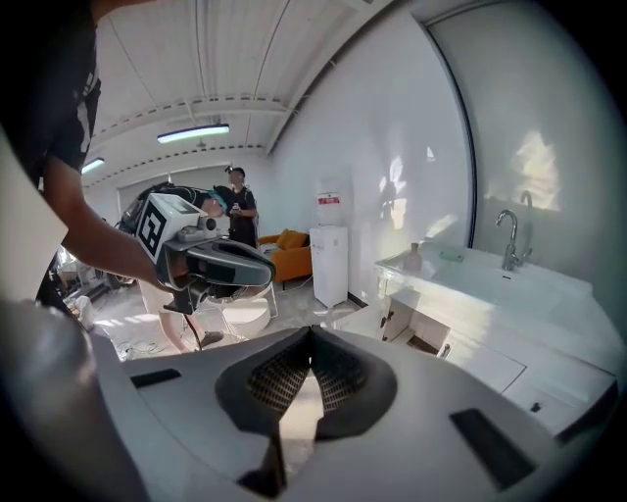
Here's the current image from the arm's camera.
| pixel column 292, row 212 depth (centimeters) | 287 |
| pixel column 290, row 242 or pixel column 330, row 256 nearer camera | pixel column 330, row 256 |
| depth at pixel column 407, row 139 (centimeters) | 73 |
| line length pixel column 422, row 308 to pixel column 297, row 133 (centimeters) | 282 |
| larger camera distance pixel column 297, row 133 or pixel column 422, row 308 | pixel column 297, row 133 |
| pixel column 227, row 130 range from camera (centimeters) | 190 |
